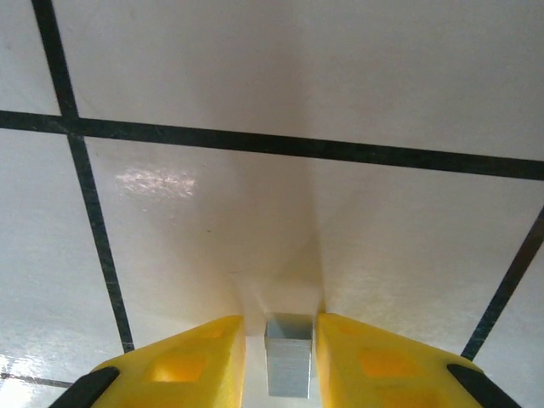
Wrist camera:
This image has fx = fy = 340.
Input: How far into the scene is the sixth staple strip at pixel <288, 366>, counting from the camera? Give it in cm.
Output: The estimated depth of the sixth staple strip at pixel <288, 366> from the camera is 9.4 cm.
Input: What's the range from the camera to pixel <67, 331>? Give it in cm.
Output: The depth of pixel <67, 331> is 10.6 cm.
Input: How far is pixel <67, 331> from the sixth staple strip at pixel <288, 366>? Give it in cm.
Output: The sixth staple strip at pixel <288, 366> lies at a distance from pixel <67, 331> of about 7.1 cm.
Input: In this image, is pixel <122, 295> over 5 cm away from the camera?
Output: yes
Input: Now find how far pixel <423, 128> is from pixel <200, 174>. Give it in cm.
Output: In the real scene, pixel <200, 174> and pixel <423, 128> are separated by 4.5 cm, point to point.
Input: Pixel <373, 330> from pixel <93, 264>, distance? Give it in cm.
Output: A string stretched from pixel <373, 330> to pixel <93, 264> would measure 7.4 cm.
